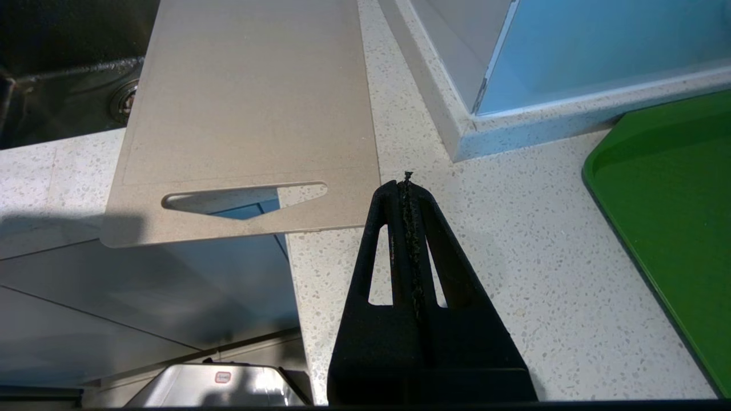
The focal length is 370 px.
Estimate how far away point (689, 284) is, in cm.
29.8
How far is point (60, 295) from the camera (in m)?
0.48
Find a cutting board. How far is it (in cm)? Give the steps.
Position in the image: (249, 119)
Edge pixels: (128, 124), (369, 104)
Size in pixels = √((369 − 128)² + (124 − 104)²) = 242 px
True size ≈ 24.8 cm
Distance from the camera = focal length × true size / size in pixels = 370 × 24.8 / 242 = 37.9 cm
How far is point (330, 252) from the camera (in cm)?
31.1
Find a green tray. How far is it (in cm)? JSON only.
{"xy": [658, 163], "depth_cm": 35.7}
